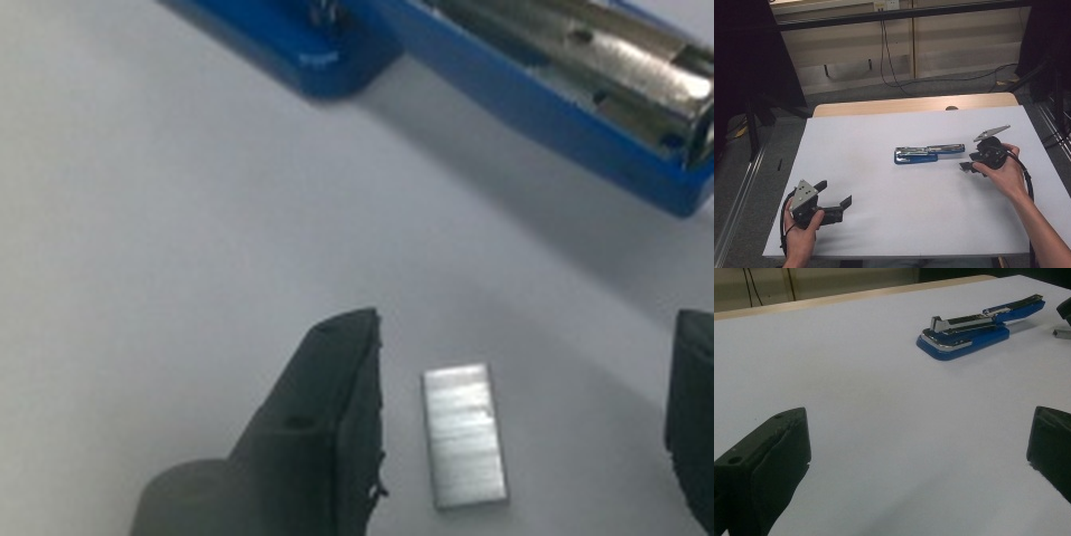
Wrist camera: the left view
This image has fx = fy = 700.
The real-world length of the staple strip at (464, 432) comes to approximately 0.024 m.
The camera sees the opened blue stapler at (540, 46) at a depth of 0.115 m.
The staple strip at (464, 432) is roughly 0.012 m across.
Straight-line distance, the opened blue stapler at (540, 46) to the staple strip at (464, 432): 0.067 m.
